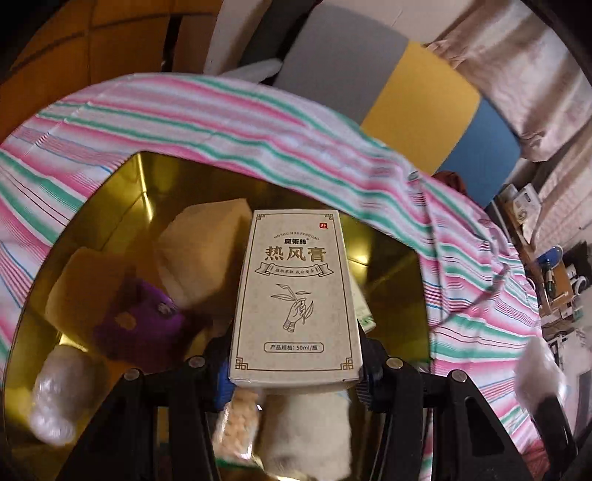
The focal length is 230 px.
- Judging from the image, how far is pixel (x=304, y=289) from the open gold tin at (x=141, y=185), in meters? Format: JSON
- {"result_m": 0.187}
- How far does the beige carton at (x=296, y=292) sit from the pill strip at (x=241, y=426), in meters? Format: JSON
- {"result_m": 0.087}
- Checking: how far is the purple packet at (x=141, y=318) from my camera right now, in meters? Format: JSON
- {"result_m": 0.105}
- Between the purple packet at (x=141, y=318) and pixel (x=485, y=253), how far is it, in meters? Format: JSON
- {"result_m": 0.587}
